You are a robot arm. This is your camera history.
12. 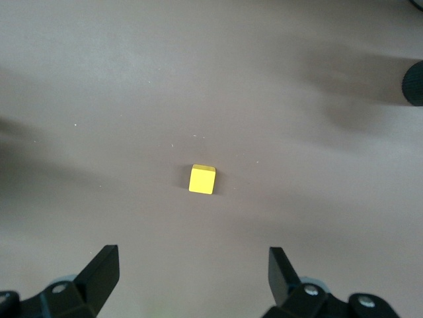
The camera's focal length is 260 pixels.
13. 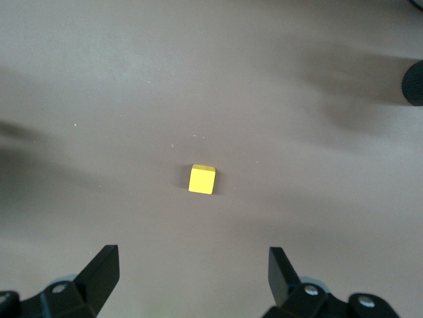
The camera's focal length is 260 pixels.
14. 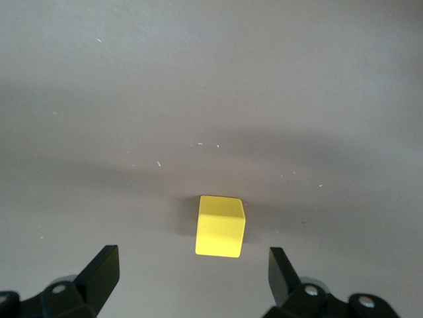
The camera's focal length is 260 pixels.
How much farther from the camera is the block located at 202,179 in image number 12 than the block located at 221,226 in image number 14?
0.261 metres
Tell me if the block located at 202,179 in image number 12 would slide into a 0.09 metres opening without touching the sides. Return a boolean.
True
